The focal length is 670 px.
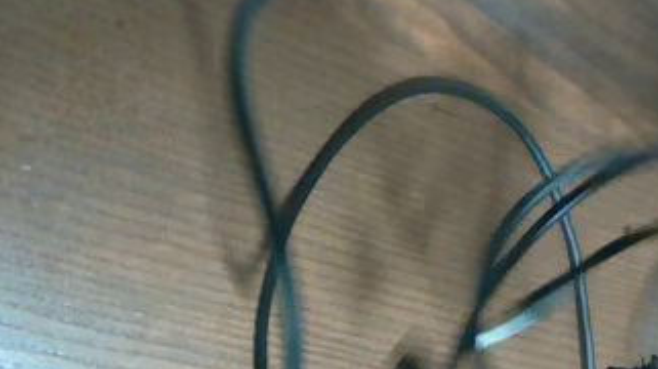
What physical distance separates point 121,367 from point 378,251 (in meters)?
0.10

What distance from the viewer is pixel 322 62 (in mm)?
242

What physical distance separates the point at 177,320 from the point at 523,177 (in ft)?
0.54

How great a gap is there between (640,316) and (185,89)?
26.5 cm

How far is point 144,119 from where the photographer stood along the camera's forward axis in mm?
210

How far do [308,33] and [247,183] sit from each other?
0.06 meters

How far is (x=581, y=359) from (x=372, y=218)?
14.4 centimetres

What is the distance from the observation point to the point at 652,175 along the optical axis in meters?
0.35

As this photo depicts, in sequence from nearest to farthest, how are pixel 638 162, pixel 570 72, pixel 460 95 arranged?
pixel 460 95 → pixel 570 72 → pixel 638 162

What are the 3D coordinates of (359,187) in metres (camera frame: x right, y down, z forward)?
(0.011, 0.001, 0.254)

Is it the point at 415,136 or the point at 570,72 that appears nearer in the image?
the point at 415,136

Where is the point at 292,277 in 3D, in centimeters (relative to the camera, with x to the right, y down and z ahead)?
(-1.4, 3.3, 24.2)

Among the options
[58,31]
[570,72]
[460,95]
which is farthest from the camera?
[570,72]

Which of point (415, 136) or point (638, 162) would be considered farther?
point (638, 162)

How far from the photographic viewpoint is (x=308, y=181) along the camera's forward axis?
0.797 ft

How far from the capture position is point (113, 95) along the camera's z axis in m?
0.20

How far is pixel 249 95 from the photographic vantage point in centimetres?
22.8

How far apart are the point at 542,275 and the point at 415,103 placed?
107mm

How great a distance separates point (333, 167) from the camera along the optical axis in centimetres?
24.8

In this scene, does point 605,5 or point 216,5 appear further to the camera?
point 605,5

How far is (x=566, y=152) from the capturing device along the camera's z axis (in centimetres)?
31.3

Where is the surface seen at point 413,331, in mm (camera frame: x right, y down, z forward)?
(34, 59, 274)

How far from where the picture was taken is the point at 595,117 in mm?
321
